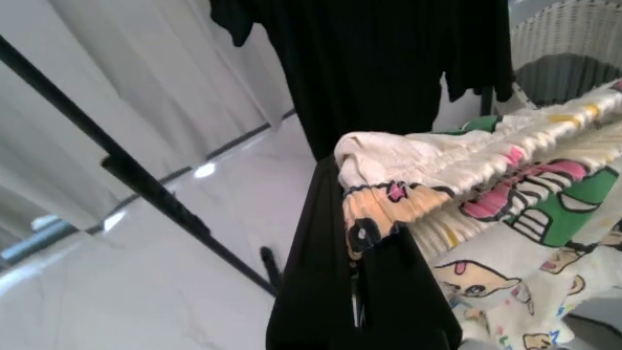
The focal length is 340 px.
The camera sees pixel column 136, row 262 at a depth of 135 centimeters.
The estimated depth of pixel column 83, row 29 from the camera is 107 centimeters.
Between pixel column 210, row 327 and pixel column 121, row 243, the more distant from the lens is pixel column 121, row 243.
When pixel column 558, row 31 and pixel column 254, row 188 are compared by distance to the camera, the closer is pixel column 558, row 31.
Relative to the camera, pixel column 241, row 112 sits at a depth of 152 centimeters.
